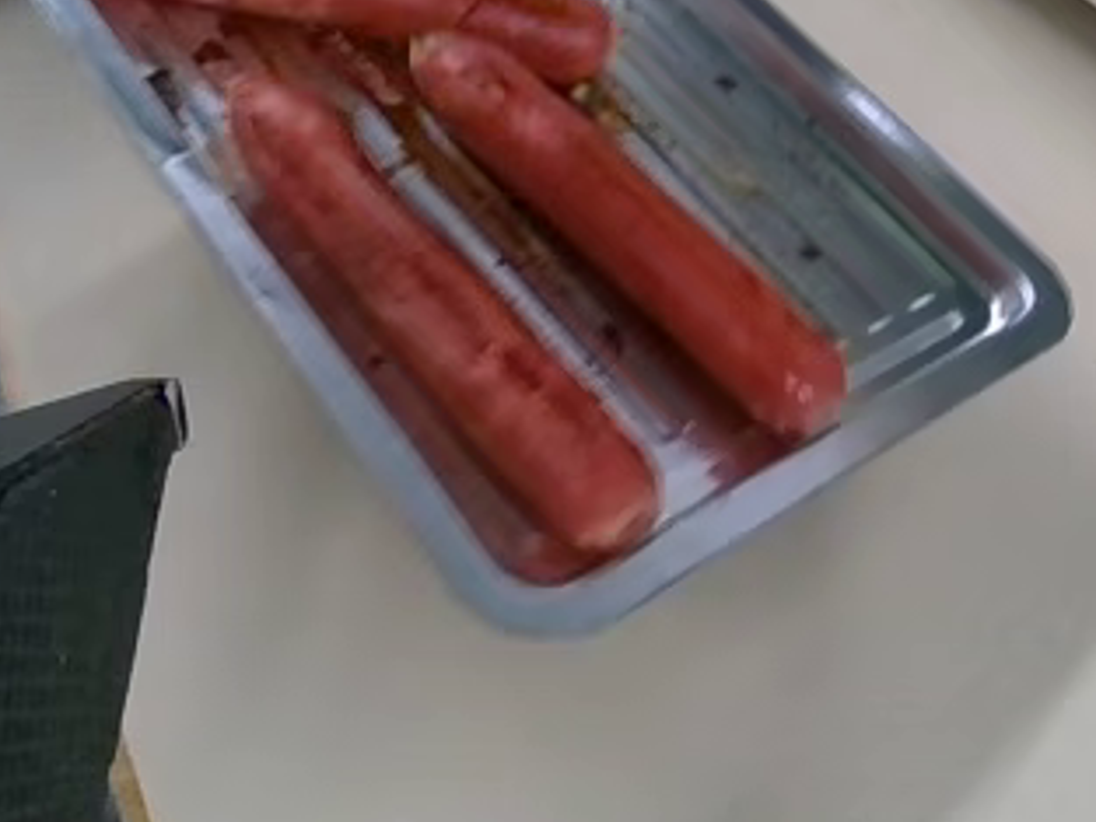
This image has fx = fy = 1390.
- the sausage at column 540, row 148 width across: 0.7 inches.
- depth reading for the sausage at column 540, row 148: 9.2 inches.
